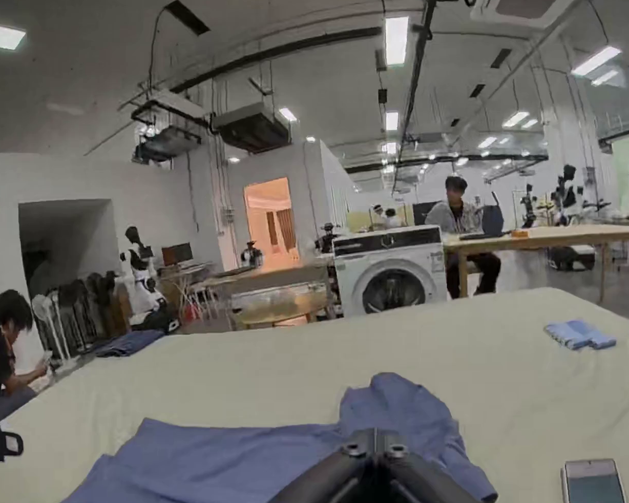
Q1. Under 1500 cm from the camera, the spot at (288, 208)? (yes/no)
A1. yes

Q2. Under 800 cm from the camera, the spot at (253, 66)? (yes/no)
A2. yes

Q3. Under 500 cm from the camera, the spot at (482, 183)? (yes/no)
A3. no

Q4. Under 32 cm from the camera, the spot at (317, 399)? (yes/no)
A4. no

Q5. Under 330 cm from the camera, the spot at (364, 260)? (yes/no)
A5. yes

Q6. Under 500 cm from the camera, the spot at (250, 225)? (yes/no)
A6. no

